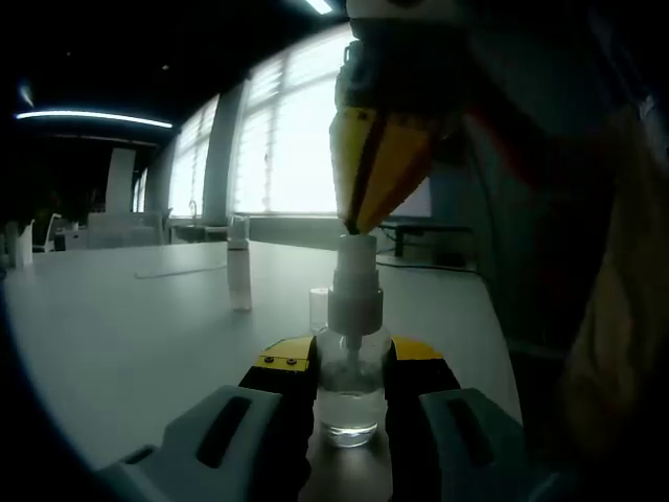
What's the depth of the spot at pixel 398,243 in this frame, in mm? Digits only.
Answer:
1024
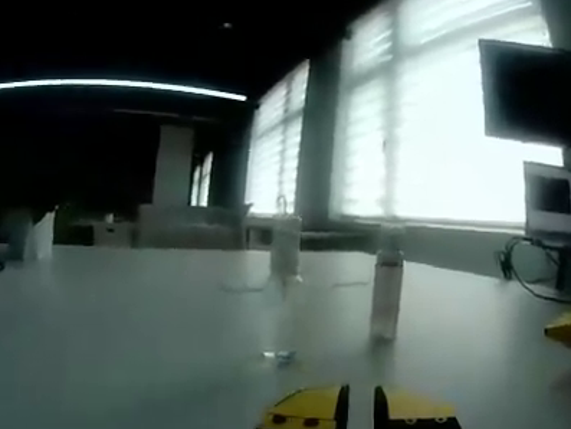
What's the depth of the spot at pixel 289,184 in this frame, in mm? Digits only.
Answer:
3191
